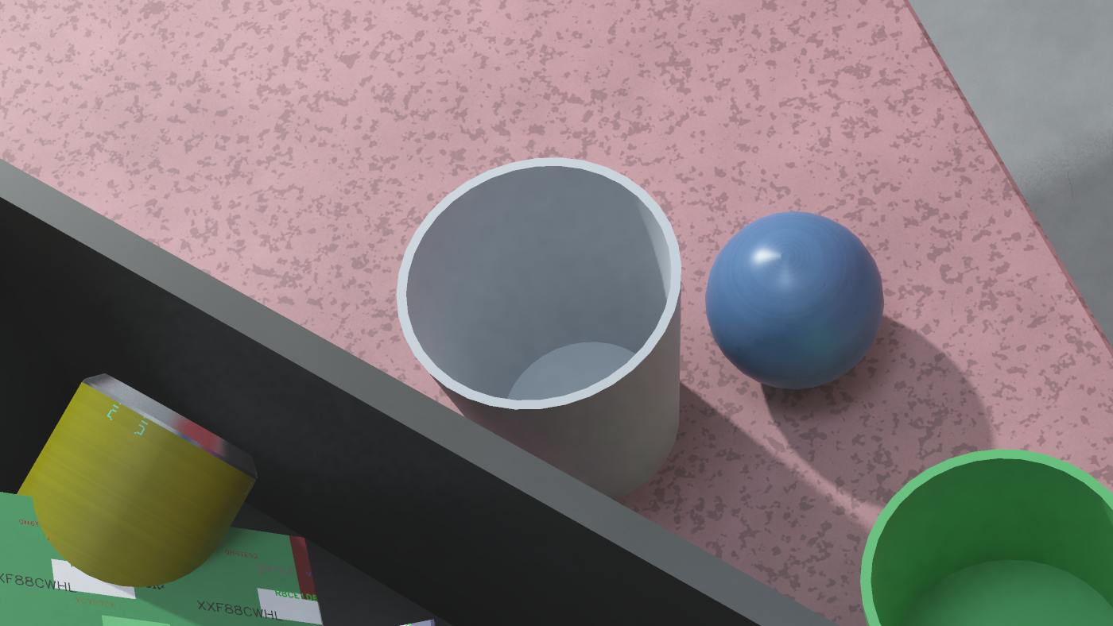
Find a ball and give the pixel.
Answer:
(794, 300)

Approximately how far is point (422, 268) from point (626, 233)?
2.55 inches

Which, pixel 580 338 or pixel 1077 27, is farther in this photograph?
pixel 1077 27

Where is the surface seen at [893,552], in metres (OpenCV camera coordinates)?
(0.099, 0.070, 0.868)

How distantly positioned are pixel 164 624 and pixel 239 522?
208 millimetres

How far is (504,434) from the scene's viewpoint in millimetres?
894

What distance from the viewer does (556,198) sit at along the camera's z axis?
916 mm

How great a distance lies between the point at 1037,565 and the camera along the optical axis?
2.988 feet

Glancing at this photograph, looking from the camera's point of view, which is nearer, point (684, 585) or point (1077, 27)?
point (684, 585)

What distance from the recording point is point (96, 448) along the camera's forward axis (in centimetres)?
76.4

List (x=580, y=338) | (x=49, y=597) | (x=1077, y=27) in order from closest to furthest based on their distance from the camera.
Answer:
(x=49, y=597) < (x=580, y=338) < (x=1077, y=27)

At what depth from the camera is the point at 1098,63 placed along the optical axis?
1.775 meters

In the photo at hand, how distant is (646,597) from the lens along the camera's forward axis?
0.778 metres

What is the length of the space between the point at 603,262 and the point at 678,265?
6.2cm

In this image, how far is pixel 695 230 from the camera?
3.260 feet

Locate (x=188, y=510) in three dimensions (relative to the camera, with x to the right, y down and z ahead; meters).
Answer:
(-0.095, 0.051, 0.767)

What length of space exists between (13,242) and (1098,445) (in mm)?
342

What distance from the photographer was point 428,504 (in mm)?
833
